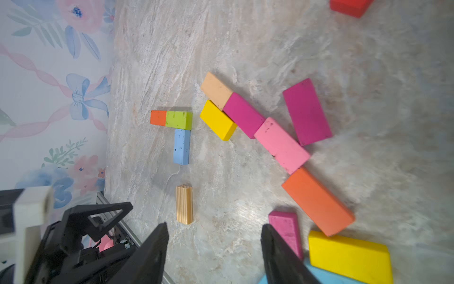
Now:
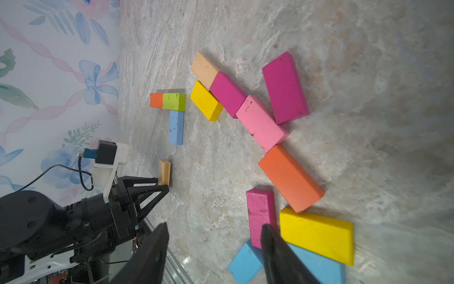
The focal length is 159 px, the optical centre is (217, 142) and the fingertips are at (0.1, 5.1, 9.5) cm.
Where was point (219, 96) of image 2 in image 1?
[234, 117]
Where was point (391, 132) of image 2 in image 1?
[418, 156]
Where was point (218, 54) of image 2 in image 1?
[230, 75]
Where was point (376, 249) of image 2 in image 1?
[412, 270]
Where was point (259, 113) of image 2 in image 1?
[281, 134]
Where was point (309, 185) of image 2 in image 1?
[340, 208]
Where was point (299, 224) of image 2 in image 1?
[330, 248]
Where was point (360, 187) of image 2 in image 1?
[391, 208]
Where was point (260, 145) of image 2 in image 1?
[282, 166]
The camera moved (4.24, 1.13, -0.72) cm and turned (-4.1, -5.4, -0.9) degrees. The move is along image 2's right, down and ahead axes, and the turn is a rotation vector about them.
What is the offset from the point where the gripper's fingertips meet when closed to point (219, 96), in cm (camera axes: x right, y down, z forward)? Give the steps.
Same point in image 1: (234, 117)
Lens distortion: small
With the camera's turn undone = (234, 117) rotated by (4.1, 5.4, 0.9) degrees = (250, 105)
Shift in x = 250 - 219 = 31 px
Pixels from centre = 250 - 217 = 33 px
Depth = (focal length * move right - pixels from centre * move ahead) / shift = (159 * 4.24 - 33 * (-0.72)) / 31 = (674.16 - (-23.76)) / 31 = 697.92 / 31 = 22.5 cm
Right of the camera: about 0.3 cm
Down from the camera: about -5.9 cm
Offset = (right, down, depth) - fingertips = (0.3, -5.9, 22.5) - (0.1, 5.1, 9.5) = (0.2, -11.0, 13.0) cm
Would closing now pinch that exact spot? no
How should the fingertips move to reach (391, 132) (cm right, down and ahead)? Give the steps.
Same point in image 1: (418, 156)
Lens distortion: small
With the camera's turn undone = (418, 156) rotated by (4.1, 5.4, 0.9) degrees = (461, 149)
Shift in x = 461 - 391 = 70 px
Pixels from centre = 461 - 217 = 244 px
Depth = (focal length * move right - pixels from centre * move ahead) / shift = (159 * 4.24 - 244 * (-0.72)) / 70 = (674.16 - (-175.68)) / 70 = 849.84 / 70 = 12.1 cm
Right of the camera = (x - centre x) * depth / focal length = (391 - 217) * 12.1 / 159 = 13.2 cm
Down from the camera = (y - centre y) * depth / focal length = (132 - 142) * 12.1 / 159 = -0.8 cm
Offset = (right, down, depth) - fingertips = (13.2, -0.8, 12.1) - (0.1, 5.1, 9.5) = (13.1, -5.9, 2.6) cm
Would closing now pinch that exact spot? no
